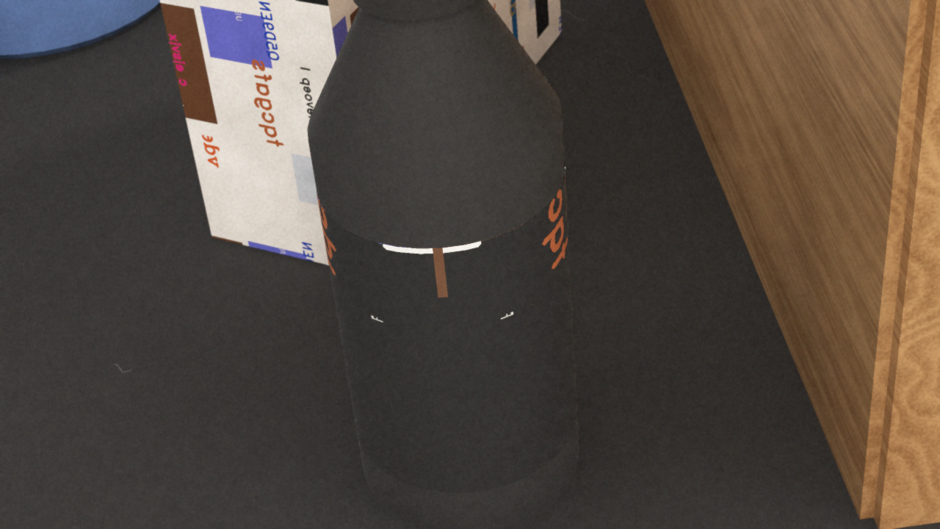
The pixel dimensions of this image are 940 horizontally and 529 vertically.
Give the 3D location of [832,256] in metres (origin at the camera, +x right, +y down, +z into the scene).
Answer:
(0.090, -0.002, 0.404)

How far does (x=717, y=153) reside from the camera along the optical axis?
0.529 metres

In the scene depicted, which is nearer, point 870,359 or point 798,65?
point 870,359

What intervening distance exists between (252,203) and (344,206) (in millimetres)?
150

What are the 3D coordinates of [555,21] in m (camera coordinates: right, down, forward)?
(0.032, -0.090, 0.605)

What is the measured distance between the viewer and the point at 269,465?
443 millimetres

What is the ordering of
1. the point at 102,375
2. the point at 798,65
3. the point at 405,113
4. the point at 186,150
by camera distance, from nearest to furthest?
1. the point at 405,113
2. the point at 798,65
3. the point at 102,375
4. the point at 186,150

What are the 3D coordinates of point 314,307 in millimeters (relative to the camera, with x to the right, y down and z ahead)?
(-47, 13, 496)

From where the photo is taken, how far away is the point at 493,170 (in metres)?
0.354

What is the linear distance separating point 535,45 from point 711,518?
231mm

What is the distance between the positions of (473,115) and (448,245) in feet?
0.099

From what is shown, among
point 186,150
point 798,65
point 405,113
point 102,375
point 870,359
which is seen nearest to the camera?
point 405,113

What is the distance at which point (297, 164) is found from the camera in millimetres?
490

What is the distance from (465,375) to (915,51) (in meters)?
0.127

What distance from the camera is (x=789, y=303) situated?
17.97 inches

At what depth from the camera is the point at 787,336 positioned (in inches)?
18.26

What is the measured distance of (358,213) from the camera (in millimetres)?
363

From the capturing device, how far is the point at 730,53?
489mm

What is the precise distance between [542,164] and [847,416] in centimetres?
11.0

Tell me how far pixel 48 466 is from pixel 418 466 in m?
0.112

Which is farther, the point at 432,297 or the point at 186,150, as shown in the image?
the point at 186,150

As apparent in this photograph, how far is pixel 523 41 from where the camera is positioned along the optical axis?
581 millimetres
